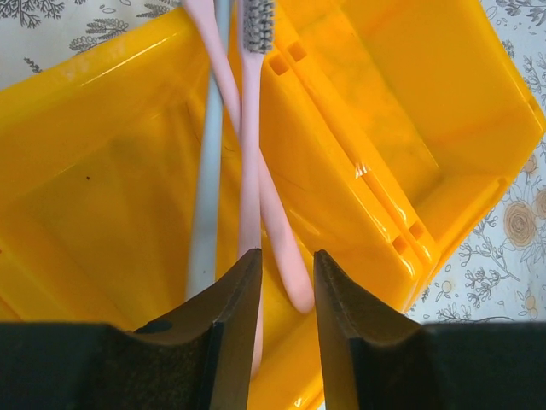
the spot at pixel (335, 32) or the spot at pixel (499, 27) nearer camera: the spot at pixel (335, 32)
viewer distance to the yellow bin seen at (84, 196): 18.3 centimeters
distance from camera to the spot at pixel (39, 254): 12.5 centimeters
